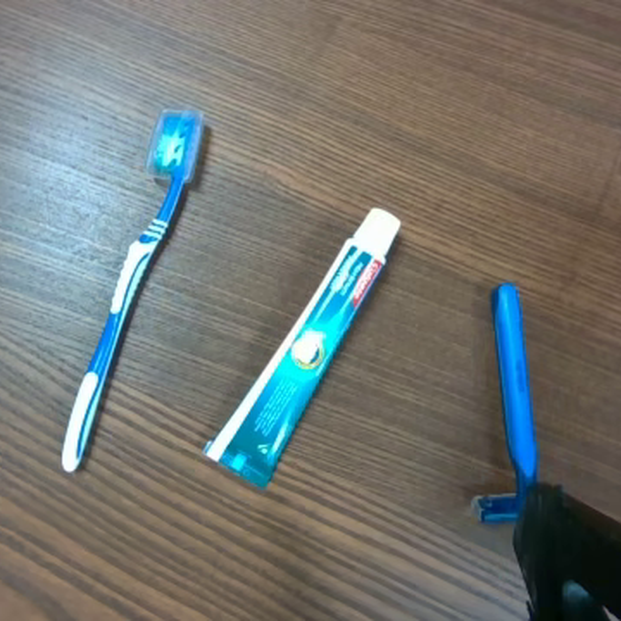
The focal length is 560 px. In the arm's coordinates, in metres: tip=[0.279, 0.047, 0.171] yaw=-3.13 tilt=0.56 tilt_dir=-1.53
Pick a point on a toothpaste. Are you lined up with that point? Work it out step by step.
Toothpaste: pixel (247, 445)
Going straight down, the gripper lands at: (255, 420)
Offset right in the picture ≈ -0.004 m
Offset up in the picture ≈ -0.013 m
Picture right, in the arm's axes = (cos(yaw), sin(yaw)) = (cos(-3.13), sin(-3.13)) = (-1.000, -0.012)
Picture up, in the arm's axes = (-sin(yaw), cos(yaw)) = (0.012, -1.000)
Move = offset right * picture right + offset up * picture up = -0.004 * (-1.000, -0.012) + (-0.013) * (0.012, -1.000) = (0.004, 0.013) m
New position = tip + move = (0.279, 0.047) + (0.004, 0.013) = (0.283, 0.060) m
Distance to move = sqrt(0.004^2 + 0.013^2) = 0.014 m
Lined up (within 0.02 m)? 0.014 < 0.02, so yes
